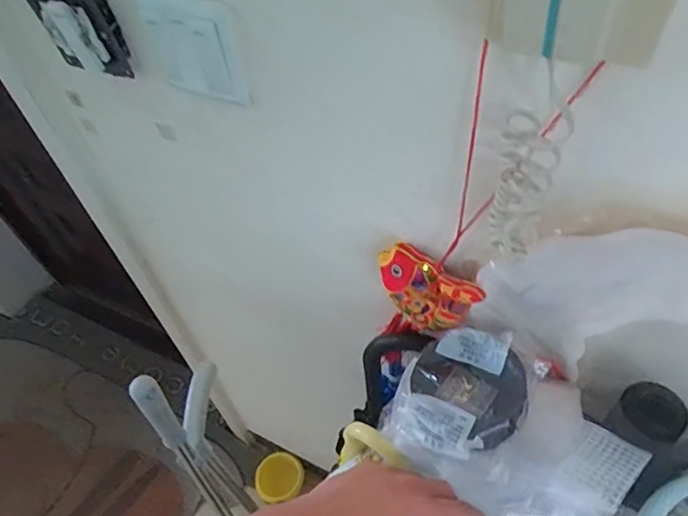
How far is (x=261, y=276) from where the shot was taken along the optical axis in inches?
40.83

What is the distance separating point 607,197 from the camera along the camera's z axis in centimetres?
33.5

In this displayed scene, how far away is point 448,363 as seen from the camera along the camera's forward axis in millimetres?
470

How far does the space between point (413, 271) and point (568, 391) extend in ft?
0.597

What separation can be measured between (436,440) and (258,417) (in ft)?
2.968

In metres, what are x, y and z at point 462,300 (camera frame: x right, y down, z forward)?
(0.100, 0.036, 0.453)

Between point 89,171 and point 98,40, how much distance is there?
27.0 cm

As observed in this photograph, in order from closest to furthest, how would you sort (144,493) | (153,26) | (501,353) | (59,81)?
1. (153,26)
2. (501,353)
3. (59,81)
4. (144,493)

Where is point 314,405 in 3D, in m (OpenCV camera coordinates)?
(-0.070, 0.356, 1.295)

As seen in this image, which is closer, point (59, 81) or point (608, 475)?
point (608, 475)

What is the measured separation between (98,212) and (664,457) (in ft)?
2.329

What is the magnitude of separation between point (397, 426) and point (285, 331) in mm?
704

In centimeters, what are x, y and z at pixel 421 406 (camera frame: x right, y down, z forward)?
(6.5, 12.4, 45.1)

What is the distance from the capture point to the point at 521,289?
0.449m

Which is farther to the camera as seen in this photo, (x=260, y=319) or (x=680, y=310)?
(x=260, y=319)

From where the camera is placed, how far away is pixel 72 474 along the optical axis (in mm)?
1414

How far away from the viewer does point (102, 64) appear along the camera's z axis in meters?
0.469

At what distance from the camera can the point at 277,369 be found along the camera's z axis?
120.5cm

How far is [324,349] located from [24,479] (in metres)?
0.923

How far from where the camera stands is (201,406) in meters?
0.648

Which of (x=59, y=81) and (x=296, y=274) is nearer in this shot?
(x=59, y=81)

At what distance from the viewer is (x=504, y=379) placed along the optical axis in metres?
0.450

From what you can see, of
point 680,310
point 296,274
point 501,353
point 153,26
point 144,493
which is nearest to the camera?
point 680,310
